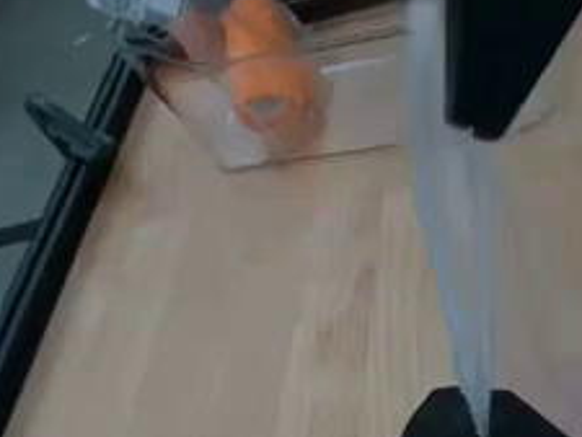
**Work out how far pixel column 272, row 84 is from the camera's viewpoint. (Unit: centimetres)**
51.1 cm

**What's the length of the vector from pixel column 86, row 200 to pixel column 153, row 324 (centimetres)?**
14.1 cm

**Please tell me the depth of pixel column 552, row 42 as seen from the camera. (Unit: centimetres)**
12.6 cm

**How much distance separates the camera from pixel column 63, row 236 (centimetres)?**
56.3 cm

**Is pixel column 130, row 234 less than 40 cm out from the lens? Yes or no?**
no

**Is the gap between the camera and pixel column 11, row 358 smaller than 80 cm? Yes or no?**
yes

**please estimate depth for pixel column 153, row 324
(Unit: centimetres)**
48.2 cm

**Depth reading at pixel column 86, row 200 (centimetres)?**
58.9 cm

